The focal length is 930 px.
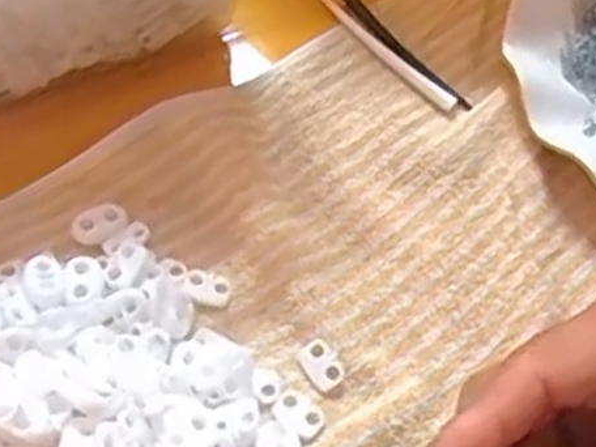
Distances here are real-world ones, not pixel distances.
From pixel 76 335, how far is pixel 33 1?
0.129 m

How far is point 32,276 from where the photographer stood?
338 mm

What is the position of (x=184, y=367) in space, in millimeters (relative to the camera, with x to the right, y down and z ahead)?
(-40, 51, 327)

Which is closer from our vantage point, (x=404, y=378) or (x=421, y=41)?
(x=404, y=378)

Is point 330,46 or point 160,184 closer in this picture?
point 160,184

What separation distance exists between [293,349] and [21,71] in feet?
0.524

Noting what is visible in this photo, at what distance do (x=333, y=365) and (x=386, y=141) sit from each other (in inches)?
4.35

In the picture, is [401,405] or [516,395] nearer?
[516,395]

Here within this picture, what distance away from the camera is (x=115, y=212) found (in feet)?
1.199

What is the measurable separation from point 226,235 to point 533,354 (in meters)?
0.141

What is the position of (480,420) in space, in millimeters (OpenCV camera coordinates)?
(53, 57, 270)

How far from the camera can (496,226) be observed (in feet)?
1.267

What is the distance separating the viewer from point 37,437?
0.291m

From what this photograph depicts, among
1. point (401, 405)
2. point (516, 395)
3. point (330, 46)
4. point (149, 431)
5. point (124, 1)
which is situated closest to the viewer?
point (516, 395)

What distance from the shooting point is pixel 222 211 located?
375 millimetres

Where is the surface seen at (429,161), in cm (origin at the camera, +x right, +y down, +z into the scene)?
(5.6, -2.6, 39.8)

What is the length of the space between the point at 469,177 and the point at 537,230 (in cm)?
3.7

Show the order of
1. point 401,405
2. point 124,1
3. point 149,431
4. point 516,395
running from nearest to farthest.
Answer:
point 516,395 → point 149,431 → point 401,405 → point 124,1

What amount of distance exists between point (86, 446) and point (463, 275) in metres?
0.163

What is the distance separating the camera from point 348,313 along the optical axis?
35.8cm

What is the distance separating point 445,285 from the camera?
0.370m

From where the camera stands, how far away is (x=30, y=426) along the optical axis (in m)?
0.290

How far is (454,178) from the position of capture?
0.398m
